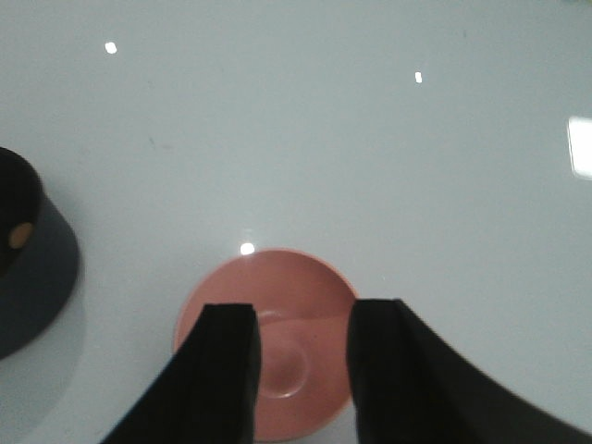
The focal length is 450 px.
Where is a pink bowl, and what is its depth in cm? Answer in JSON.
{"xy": [301, 298], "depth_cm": 37.4}
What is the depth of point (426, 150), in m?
0.489
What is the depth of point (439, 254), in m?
0.413
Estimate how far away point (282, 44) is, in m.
0.608
